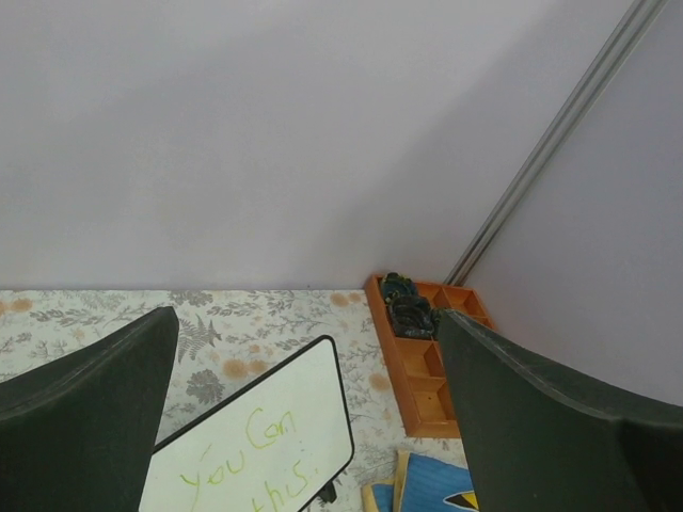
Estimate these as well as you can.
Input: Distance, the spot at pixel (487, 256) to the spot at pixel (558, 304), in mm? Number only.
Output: 203
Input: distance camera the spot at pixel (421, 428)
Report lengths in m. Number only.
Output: 0.760
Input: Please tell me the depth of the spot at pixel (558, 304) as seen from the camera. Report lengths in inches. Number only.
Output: 34.6
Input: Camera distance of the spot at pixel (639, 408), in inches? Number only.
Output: 2.9
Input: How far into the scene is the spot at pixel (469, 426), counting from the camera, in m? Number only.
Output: 0.123
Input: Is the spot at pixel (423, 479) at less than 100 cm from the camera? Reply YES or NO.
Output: YES
